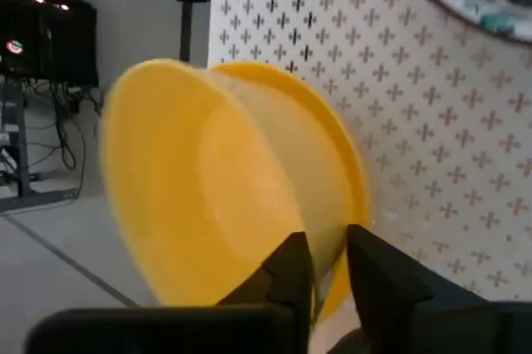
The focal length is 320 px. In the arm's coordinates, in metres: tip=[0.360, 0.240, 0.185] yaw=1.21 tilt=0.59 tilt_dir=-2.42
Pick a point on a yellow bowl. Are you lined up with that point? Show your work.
Yellow bowl: pixel (225, 177)
Where the gripper would land: (325, 235)
Gap right in the picture: about -0.067 m
Gap up in the picture: about 0.016 m
Picture right, in the arm's axes = (cos(yaw), sin(yaw)) = (cos(1.21), sin(1.21)) = (0.353, 0.936)
Picture up, in the arm's axes = (-sin(yaw), cos(yaw)) = (-0.936, 0.353)
Move = gap right * picture right + gap up * picture up = -0.067 * (0.353, 0.936) + 0.016 * (-0.936, 0.353) = (-0.039, -0.057) m
Goal = tip + move = (0.360, 0.240) + (-0.039, -0.057) = (0.321, 0.183) m
Distance to move = sqrt((-0.039)^2 + (-0.057)^2) = 0.069 m
Lined up (within 0.02 m)? 0.069 >= 0.02, so no
